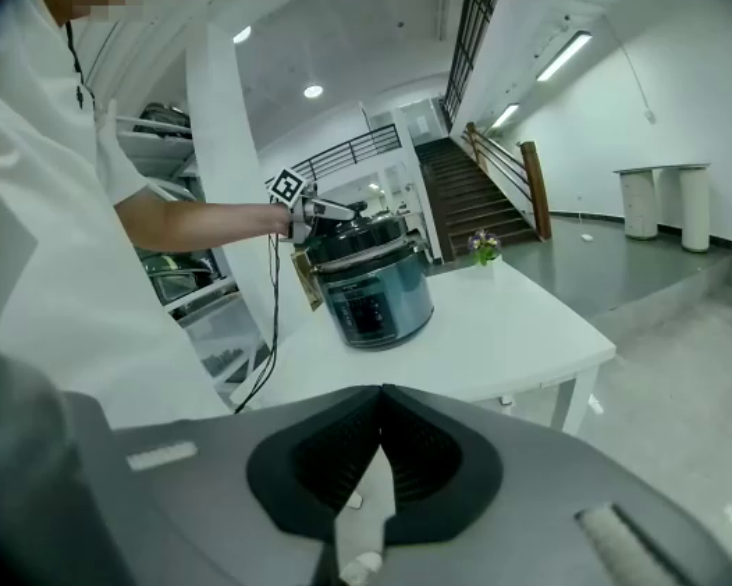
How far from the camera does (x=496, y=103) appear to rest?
2.822 m

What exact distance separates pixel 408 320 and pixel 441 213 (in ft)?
8.017

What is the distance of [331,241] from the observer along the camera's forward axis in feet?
1.286

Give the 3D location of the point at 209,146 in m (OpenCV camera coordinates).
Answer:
(-0.835, -0.744, 0.831)

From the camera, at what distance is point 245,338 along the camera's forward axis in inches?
45.59

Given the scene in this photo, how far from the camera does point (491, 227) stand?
2.642m

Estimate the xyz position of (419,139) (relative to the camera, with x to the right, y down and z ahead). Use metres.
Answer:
(1.696, -5.093, 5.876)

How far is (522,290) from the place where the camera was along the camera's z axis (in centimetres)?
46.8

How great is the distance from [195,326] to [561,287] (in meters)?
2.272

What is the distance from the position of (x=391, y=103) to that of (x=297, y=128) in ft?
10.439

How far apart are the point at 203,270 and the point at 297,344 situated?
2.572 feet

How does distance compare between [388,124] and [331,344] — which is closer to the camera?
[331,344]

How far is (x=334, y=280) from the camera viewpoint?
1.332ft

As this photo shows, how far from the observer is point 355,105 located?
526.3 centimetres

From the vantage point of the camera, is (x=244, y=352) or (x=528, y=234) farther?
(x=528, y=234)

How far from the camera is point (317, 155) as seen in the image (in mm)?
5911

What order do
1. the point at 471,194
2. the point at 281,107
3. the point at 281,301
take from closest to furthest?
the point at 281,301 < the point at 471,194 < the point at 281,107

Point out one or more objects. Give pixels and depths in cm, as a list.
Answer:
- pressure cooker (377, 301): 39.3 cm
